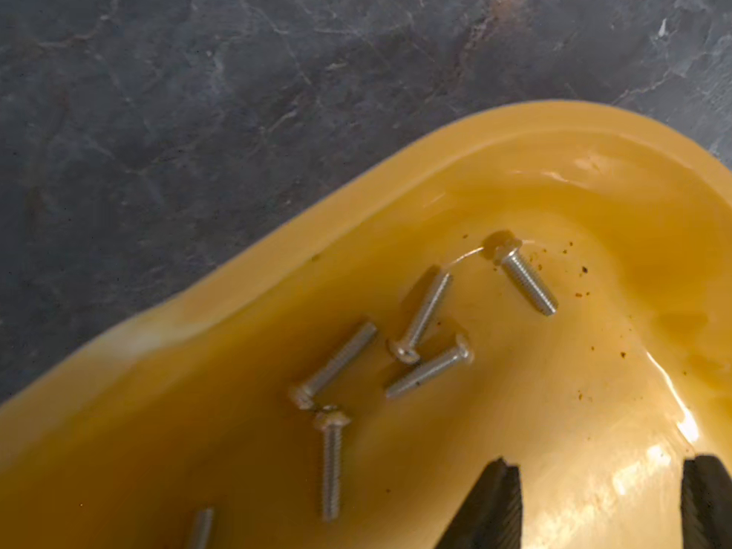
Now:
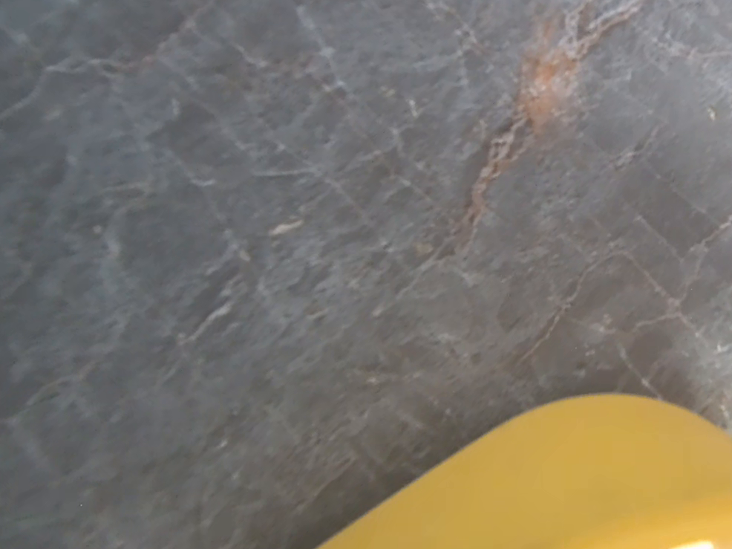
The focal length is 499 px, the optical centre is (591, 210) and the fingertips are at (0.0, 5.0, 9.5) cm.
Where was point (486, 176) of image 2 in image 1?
[468, 48]
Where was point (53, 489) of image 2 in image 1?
[168, 221]
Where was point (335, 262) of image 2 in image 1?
[368, 91]
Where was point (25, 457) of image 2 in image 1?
[149, 197]
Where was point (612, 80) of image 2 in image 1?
out of view
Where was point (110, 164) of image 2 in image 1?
[220, 13]
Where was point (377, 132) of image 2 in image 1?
[398, 13]
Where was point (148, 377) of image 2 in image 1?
[238, 152]
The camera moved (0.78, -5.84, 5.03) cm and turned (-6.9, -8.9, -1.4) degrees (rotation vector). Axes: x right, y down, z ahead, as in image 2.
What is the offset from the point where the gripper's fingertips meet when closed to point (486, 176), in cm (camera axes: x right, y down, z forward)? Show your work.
Match in image 1: (468, 48)
Lens distortion: small
Corrected for the turn = (468, 48) rotated by (6.9, 8.9, 1.4) degrees = (549, -18)
Disparity in y = -18 − 176 = -194 px
Pixels from centre = -18 − 210 = -228 px
Depth = (focal length × move down − pixels from centre × move ahead) ÷ disparity = (499 × (-5.84) − (-228) × 5.03) ÷ (-194) = (-2914.16 − (-1146.84)) ÷ (-194) = -1767.32 ÷ (-194) = 9.1 cm
Right of the camera = (x − centre x) × depth ÷ focal length = (486 − 591) × 9.1 ÷ 499 = -1.9 cm
Down from the camera = (y − centre y) × depth ÷ focal length = (176 − 210) × 9.1 ÷ 499 = -0.6 cm
From the fingertips = (right, down, depth) − fingertips = (-1.9, -0.6, 9.1) − (0.0, 5.0, 9.5) = (-1.9, -5.6, -0.4) cm
Between the fingers? no
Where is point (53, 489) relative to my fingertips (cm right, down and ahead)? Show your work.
Match in image 1: (168, 221)
Lens distortion: small
Corrected for the turn = (168, 221) rotated by (6.9, 8.9, 1.4) degrees = (285, 154)
Disparity in y = 154 − 489 = -335 px
Pixels from centre = 154 − 210 = -56 px
Depth = (focal length × move down − pixels from centre × move ahead) ÷ disparity = (499 × (-5.84) − (-56) × 5.03) ÷ (-335) = (-2914.16 − (-281.68)) ÷ (-335) = -2632.48 ÷ (-335) = 7.9 cm
Right of the camera ≈ -8.6 cm
Down from the camera ≈ 4.1 cm
From the fingertips = (right, down, depth) − fingertips = (-8.6, 4.1, 7.9) − (0.0, 5.0, 9.5) = (-8.6, -0.9, -1.6) cm
Between the fingers? no
